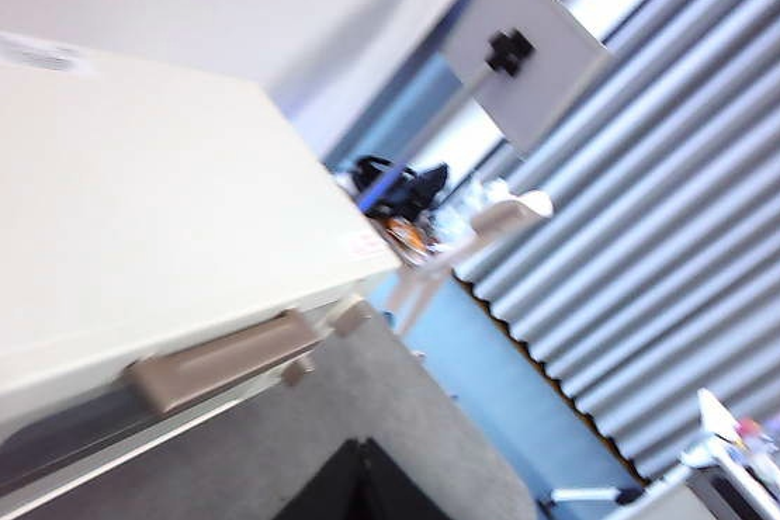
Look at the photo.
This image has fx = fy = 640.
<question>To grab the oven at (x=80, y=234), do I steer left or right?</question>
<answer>My answer: left.</answer>
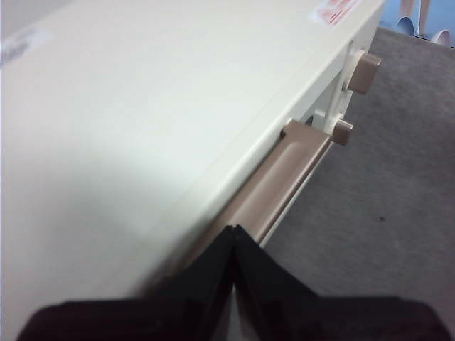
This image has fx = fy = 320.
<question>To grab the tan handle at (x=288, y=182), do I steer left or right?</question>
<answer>My answer: right.</answer>
